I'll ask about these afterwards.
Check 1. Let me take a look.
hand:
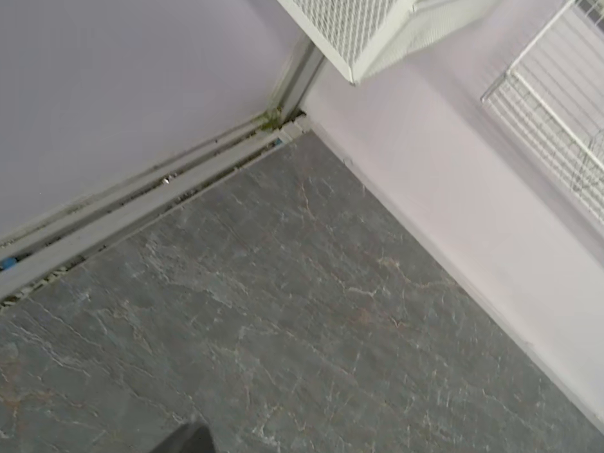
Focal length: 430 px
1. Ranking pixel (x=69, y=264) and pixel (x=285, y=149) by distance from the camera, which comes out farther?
pixel (x=285, y=149)
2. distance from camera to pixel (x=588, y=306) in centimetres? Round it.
approximately 53 centimeters
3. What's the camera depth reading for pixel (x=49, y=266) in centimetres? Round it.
approximately 44 centimeters
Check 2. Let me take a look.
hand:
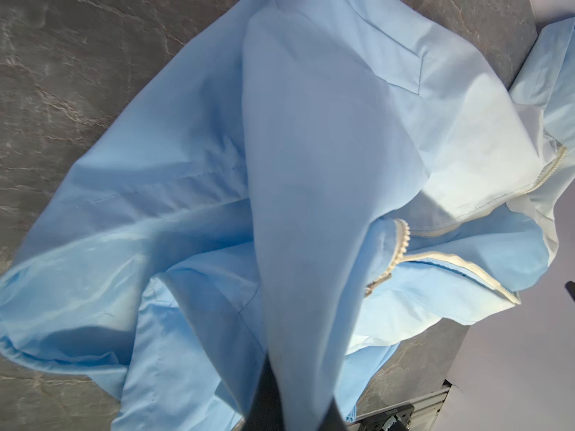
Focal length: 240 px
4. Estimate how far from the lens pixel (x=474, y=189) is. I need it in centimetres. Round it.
approximately 29 centimeters
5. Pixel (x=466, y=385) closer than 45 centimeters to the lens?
nope
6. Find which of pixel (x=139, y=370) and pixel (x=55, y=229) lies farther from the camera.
pixel (x=139, y=370)
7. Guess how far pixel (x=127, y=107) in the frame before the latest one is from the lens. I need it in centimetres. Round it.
approximately 45 centimeters
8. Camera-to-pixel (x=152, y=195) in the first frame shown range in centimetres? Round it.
approximately 51 centimeters
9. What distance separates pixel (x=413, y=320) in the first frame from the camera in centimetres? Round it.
approximately 54 centimeters
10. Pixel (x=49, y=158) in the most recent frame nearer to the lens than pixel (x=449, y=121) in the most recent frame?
yep
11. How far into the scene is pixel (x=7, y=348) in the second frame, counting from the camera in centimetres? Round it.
approximately 15 centimeters
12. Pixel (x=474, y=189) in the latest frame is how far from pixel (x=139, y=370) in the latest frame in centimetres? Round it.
approximately 38 centimeters
